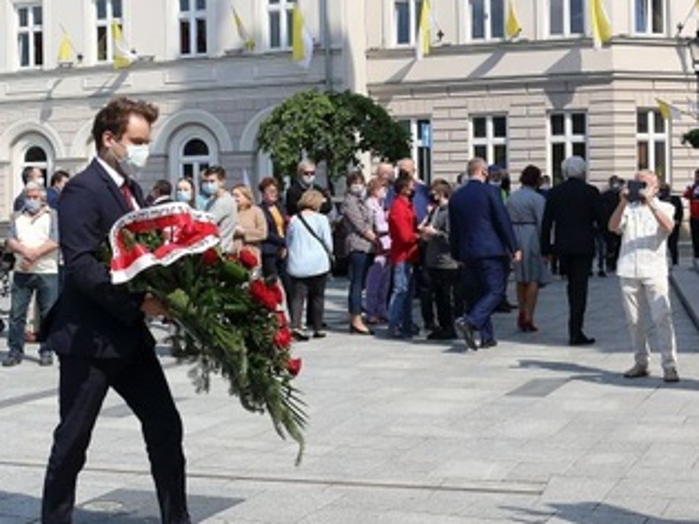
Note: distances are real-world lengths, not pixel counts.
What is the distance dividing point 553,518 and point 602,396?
172 inches

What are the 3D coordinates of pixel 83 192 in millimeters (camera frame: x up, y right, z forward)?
(283, -1077, 5647)

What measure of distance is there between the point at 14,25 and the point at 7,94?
2.12 metres

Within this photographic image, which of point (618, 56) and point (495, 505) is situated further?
point (618, 56)

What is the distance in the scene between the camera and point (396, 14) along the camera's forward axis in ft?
127

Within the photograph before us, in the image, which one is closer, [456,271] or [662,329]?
[662,329]

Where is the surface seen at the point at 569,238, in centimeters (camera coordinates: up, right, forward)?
(24, 222, 1479)

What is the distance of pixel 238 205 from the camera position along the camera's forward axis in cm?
1585

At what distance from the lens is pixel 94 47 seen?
40.8m

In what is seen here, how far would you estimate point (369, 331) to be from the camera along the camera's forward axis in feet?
55.4

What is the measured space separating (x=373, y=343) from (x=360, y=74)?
2366 cm

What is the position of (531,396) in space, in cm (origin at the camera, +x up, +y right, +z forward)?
(-102, 138, 1107)

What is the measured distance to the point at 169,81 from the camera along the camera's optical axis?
39726 millimetres

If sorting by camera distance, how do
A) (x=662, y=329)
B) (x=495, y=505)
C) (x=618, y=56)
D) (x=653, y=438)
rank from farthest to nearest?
(x=618, y=56) → (x=662, y=329) → (x=653, y=438) → (x=495, y=505)

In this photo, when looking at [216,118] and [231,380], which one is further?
[216,118]

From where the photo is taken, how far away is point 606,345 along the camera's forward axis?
1471 cm

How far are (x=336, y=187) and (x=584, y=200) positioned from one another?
59.2 feet

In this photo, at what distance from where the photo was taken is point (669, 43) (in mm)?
37293

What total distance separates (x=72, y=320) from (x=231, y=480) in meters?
2.32

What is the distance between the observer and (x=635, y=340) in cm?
1191

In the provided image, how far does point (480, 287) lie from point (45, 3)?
29.5 meters

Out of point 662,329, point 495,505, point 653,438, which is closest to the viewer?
point 495,505

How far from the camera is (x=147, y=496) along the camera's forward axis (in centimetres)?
727
